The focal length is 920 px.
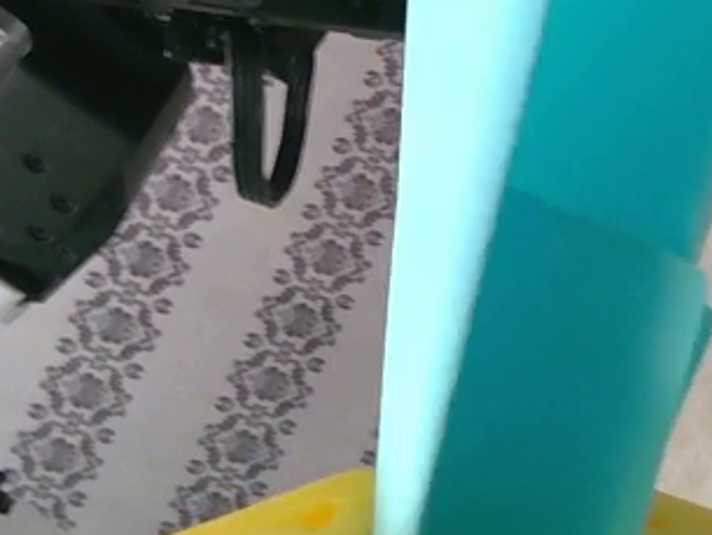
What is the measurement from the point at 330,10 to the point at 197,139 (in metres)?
0.59

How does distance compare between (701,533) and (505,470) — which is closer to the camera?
(505,470)

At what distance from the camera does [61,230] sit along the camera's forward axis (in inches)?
10.08

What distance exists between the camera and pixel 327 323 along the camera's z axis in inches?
29.92

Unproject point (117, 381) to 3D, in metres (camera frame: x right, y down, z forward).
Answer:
(-0.183, 0.087, 0.756)

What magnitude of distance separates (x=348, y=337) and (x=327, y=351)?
20 millimetres

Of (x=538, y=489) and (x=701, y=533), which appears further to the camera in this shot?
(x=701, y=533)

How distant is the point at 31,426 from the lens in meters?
0.76

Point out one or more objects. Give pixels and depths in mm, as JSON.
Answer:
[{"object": "layered paper", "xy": [584, 61], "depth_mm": 45}]

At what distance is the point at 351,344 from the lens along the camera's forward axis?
2.509 feet

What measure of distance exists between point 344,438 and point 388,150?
24.0 centimetres

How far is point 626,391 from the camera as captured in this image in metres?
0.05

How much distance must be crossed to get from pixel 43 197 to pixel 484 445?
21.7 cm

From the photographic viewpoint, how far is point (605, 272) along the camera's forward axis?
0.158 ft

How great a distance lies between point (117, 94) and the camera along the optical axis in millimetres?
237

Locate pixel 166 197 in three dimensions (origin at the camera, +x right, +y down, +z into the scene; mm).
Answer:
(-144, -55, 728)

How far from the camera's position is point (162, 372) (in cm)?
75.7

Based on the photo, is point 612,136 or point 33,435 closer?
point 612,136
